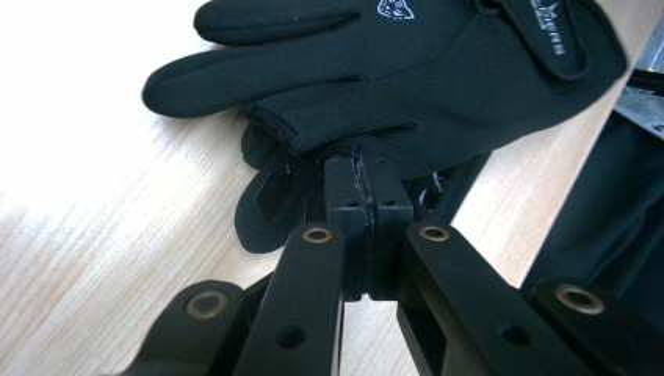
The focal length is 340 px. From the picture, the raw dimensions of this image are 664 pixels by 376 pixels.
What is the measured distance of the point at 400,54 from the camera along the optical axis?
0.14 metres

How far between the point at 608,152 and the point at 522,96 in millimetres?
131

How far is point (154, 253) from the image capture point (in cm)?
13.2

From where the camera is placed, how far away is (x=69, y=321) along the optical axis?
0.12 metres

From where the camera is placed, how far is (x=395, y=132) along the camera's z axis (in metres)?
0.13

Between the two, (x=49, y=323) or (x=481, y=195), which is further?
(x=481, y=195)

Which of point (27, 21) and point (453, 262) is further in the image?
point (27, 21)

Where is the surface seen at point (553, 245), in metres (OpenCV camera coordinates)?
(0.134, 0.035, 0.205)

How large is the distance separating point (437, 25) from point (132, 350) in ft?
0.60

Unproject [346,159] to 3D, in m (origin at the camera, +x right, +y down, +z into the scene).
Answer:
(0.005, -0.010, 0.116)

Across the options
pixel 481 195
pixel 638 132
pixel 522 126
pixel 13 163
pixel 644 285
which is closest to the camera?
pixel 13 163

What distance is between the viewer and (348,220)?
8.4cm

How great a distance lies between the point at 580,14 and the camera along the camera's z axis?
0.16 metres

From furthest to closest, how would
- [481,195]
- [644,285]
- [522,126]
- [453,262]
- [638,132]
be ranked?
[638,132] → [644,285] → [481,195] → [522,126] → [453,262]

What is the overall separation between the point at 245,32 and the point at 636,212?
250 mm

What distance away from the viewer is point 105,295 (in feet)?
0.42

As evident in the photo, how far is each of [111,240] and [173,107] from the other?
2.19 inches

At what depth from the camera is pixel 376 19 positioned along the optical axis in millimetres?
141

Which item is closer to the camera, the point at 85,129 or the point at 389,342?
the point at 85,129

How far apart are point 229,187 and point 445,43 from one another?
0.11 m

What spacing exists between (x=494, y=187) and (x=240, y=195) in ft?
0.42

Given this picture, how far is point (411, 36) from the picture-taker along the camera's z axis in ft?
0.47

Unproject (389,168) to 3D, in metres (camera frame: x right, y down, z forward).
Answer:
(0.018, -0.006, 0.106)
